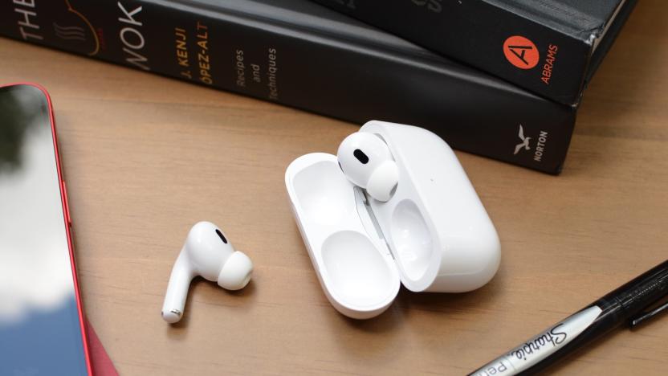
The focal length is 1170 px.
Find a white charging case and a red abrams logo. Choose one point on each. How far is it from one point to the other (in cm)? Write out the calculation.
White charging case: pixel (394, 226), depth ≈ 36.8 cm
Red abrams logo: pixel (530, 55), depth ≈ 36.8 cm
Offset in the image plane ≈ 6.9 cm
Depth offset = 36.8 − 36.8 = 0.0 cm
Total distance = √(offset in the image plane² + depth offset²) = √(6.9² + 0.0²) = 6.9 cm
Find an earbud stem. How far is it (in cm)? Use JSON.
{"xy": [177, 289], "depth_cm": 36.0}
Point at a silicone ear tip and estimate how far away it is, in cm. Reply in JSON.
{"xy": [383, 181], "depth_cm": 36.5}
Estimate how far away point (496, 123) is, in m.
0.390
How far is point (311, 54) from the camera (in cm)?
39.3
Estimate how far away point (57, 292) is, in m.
0.355
